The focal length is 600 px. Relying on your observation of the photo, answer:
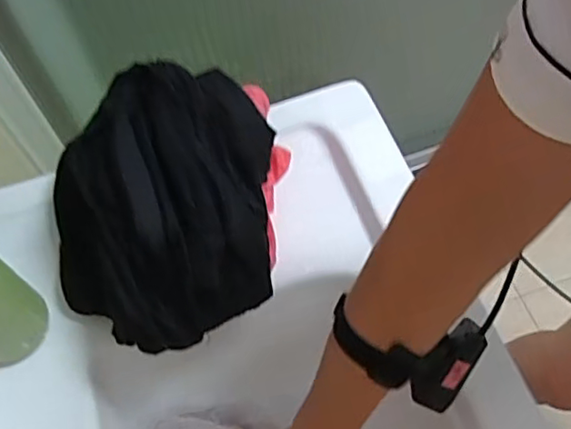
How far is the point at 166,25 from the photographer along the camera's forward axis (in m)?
0.999

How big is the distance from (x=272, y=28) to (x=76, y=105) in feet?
1.241

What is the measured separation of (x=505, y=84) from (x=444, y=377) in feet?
0.791

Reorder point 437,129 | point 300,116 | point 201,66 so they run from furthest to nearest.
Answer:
point 437,129, point 201,66, point 300,116

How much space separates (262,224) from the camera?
1.746 ft

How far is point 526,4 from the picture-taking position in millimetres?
266

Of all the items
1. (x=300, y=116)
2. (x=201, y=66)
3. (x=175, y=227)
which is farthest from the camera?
(x=201, y=66)

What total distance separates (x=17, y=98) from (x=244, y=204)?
54.7 centimetres

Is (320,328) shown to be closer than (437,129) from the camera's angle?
Yes

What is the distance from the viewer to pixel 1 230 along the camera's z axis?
2.027 ft

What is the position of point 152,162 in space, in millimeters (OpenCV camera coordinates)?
(-109, -43, 491)

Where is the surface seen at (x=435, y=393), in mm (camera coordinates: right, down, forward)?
(111, 132, 442)

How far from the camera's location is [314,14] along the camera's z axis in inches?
43.50

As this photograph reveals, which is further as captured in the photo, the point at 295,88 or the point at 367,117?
the point at 295,88

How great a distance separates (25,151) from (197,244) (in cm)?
58.3

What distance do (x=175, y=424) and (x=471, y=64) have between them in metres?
1.035

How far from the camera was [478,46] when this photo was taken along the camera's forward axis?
1.274 meters

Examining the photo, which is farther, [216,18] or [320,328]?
[216,18]

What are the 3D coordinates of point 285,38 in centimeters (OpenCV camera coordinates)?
(0.1, -33.4, 113.5)

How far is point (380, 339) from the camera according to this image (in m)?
0.403

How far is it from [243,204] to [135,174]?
99 millimetres

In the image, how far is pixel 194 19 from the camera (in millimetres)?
1016

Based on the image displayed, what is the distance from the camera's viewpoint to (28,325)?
0.524 meters
